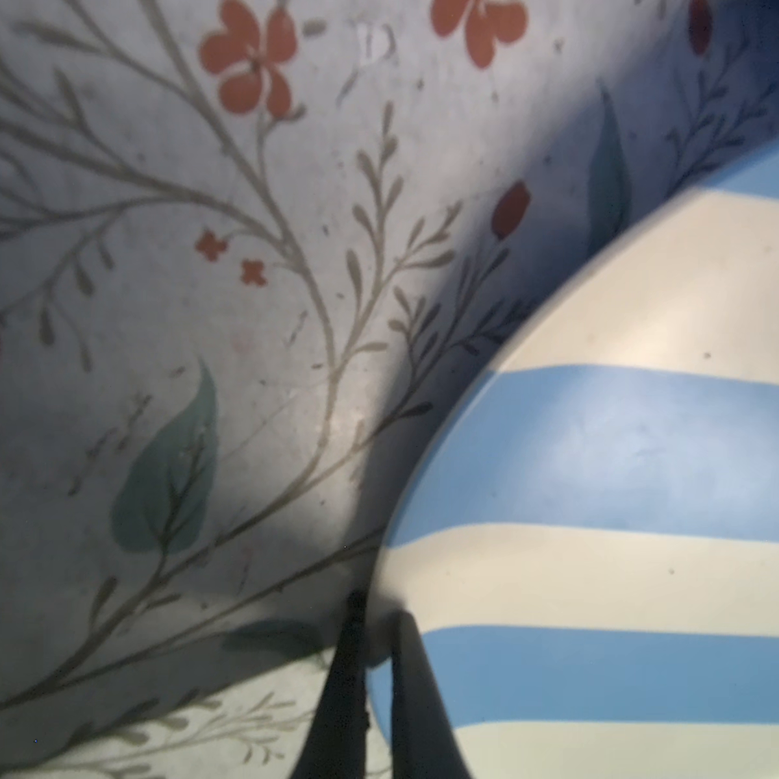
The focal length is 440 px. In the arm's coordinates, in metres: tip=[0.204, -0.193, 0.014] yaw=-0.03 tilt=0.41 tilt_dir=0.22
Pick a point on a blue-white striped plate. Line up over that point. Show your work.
Blue-white striped plate: pixel (689, 556)
Where the gripper would land: (362, 620)
Gap right in the image ≈ 0.067 m
Gap up in the image ≈ 0.015 m
Image right, in the arm's axes = (cos(yaw), sin(yaw)) = (cos(-0.03), sin(-0.03)) = (1.000, -0.030)
Image up, in the arm's axes = (-sin(yaw), cos(yaw)) = (0.030, 1.000)
Move = gap right * image right + gap up * image up = 0.067 * (1.000, -0.030) + 0.015 * (0.030, 1.000) = (0.067, 0.013) m
Goal = tip + move = (0.204, -0.193) + (0.067, 0.013) = (0.271, -0.180) m
Length of the move = sqrt(0.067^2 + 0.013^2) = 0.068 m
Lined up to begin with (within 0.02 m)? 0.068 >= 0.02, so no
